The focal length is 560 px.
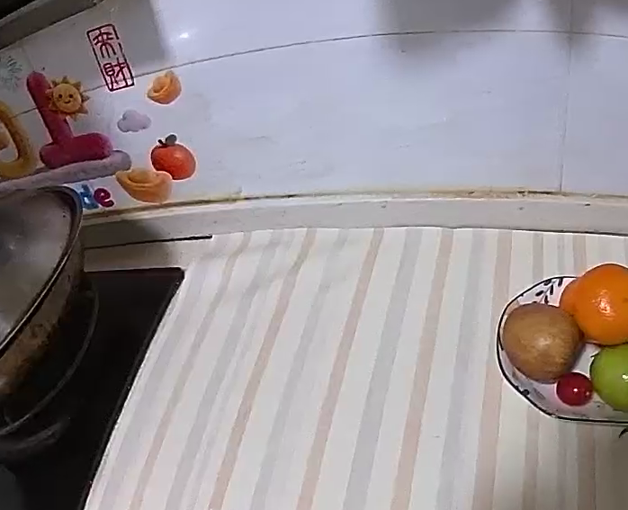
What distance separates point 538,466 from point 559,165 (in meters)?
0.30

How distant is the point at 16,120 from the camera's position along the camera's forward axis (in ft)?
2.16

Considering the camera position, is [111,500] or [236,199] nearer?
[111,500]

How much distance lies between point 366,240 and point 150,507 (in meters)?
0.36

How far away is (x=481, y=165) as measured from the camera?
0.55 m

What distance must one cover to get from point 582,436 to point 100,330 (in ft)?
1.75

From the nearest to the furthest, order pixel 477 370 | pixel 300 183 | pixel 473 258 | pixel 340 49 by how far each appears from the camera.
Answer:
1. pixel 477 370
2. pixel 340 49
3. pixel 473 258
4. pixel 300 183

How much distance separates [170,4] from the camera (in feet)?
1.65

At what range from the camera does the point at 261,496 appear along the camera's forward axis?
1.404 feet

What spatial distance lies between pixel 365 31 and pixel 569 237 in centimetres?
30.3

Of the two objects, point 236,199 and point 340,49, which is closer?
point 340,49

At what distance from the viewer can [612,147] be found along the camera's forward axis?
0.48 meters

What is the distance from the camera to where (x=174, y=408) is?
0.52 meters

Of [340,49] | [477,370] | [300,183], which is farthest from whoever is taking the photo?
[300,183]

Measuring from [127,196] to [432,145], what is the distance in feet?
1.34

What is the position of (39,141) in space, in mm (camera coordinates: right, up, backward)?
(-380, 165, -678)

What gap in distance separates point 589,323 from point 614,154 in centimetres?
21.4

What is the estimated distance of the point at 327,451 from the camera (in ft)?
1.45

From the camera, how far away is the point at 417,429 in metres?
0.43

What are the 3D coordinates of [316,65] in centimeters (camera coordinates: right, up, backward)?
(-0.6, 18.5, -51.9)

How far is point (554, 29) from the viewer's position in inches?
16.62

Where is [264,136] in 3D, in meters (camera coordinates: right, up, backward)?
(-0.057, 0.130, -0.598)

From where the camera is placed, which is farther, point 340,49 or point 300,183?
point 300,183
